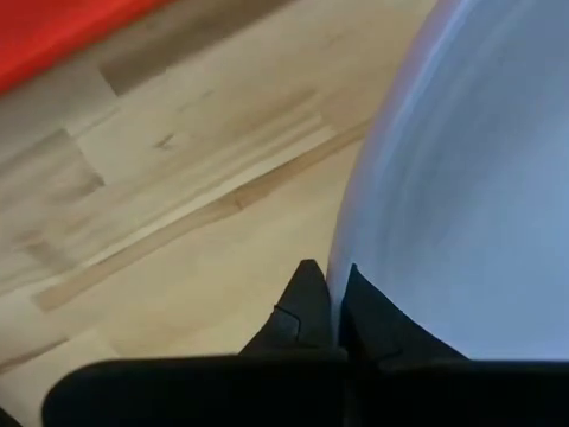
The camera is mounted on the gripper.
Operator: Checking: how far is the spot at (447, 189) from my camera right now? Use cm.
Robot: 13.0 centimetres
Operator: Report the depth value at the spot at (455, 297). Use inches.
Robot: 5.7 inches
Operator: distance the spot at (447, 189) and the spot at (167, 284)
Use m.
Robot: 0.235 metres
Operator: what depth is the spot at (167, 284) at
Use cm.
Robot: 30.2 centimetres
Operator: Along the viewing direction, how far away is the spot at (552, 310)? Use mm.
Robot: 169 millimetres
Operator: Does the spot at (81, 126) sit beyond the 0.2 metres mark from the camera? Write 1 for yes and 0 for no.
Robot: 1
